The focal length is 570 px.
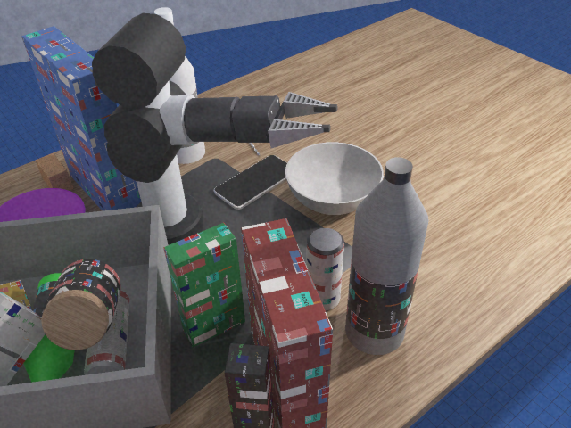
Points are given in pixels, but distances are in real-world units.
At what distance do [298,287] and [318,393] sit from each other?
0.451 feet

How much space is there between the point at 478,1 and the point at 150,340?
3568 millimetres

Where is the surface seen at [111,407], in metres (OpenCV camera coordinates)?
(-0.215, 0.239, 0.704)

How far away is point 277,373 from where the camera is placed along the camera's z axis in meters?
0.64

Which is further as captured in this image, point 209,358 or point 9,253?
point 9,253

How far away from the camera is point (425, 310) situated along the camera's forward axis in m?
0.88

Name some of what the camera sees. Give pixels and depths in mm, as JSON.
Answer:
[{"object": "can", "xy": [326, 264], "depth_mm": 802}, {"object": "box", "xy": [53, 172], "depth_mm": 1068}]

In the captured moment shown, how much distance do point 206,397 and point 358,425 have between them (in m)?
0.21

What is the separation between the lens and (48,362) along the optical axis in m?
0.76

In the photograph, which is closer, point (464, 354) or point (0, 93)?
point (464, 354)

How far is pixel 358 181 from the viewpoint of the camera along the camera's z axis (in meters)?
1.08

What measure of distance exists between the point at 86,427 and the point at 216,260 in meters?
0.27

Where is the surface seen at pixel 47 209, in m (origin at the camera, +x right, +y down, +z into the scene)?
(-0.439, -0.007, 1.056)

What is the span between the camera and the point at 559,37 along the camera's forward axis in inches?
127.61

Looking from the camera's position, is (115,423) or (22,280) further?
(22,280)

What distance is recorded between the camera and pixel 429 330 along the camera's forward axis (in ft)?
2.79

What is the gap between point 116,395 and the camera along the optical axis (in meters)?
0.69

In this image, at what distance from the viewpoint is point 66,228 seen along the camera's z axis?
87.6 centimetres
